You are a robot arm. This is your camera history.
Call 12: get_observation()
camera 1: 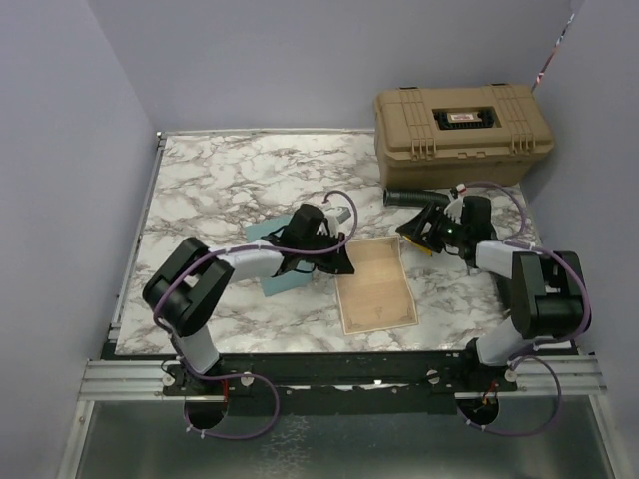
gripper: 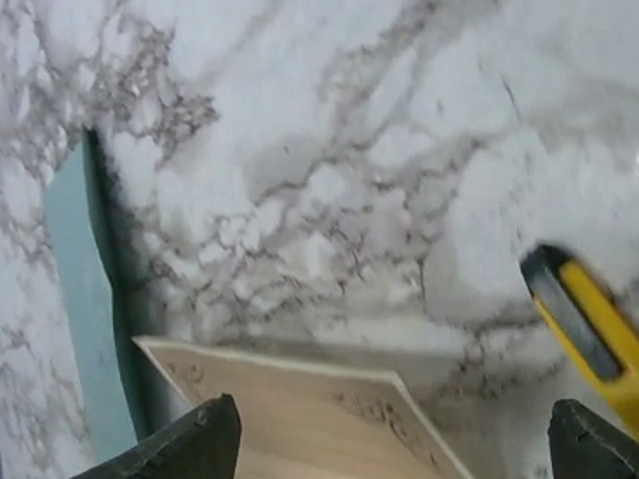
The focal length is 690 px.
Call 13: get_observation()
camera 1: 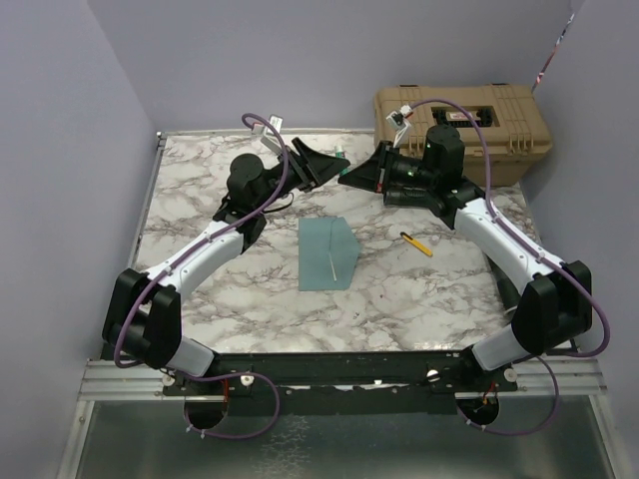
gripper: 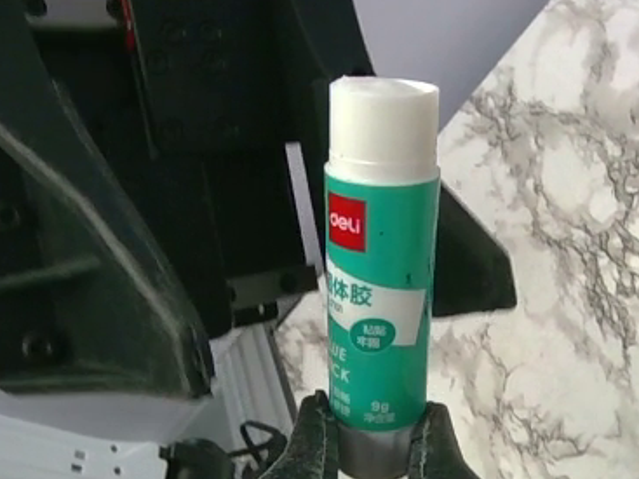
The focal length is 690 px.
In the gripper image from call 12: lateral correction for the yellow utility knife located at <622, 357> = right: 2.0 in
